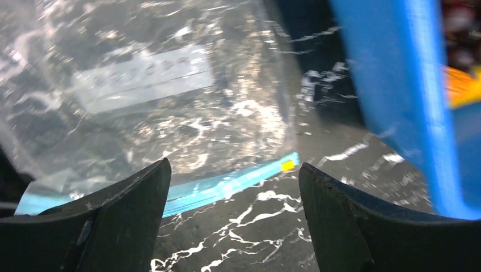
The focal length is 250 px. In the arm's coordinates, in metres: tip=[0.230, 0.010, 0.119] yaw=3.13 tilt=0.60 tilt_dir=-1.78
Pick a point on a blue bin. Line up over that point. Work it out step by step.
Blue bin: at (393, 38)
Where the gripper would land: (221, 127)
Error right in the image ≈ 0.091 m
Error up in the image ≈ 0.076 m
Image right, in the arm's axes = (cos(yaw), sin(yaw)) = (cos(3.13), sin(3.13)) = (-1.000, 0.012)
Image up, in the arm's axes = (-sin(yaw), cos(yaw)) = (-0.012, -1.000)
Move = error right * image right + error up * image up = 0.091 * (-1.000, 0.012) + 0.076 * (-0.012, -1.000) = (-0.092, -0.075) m
Target = tip + move = (0.230, 0.010) + (-0.092, -0.075) = (0.138, -0.065) m
Length of the move = sqrt((-0.092)^2 + (-0.075)^2) = 0.119 m
Lined up to begin with (within 0.02 m)? 0.119 >= 0.02, so no
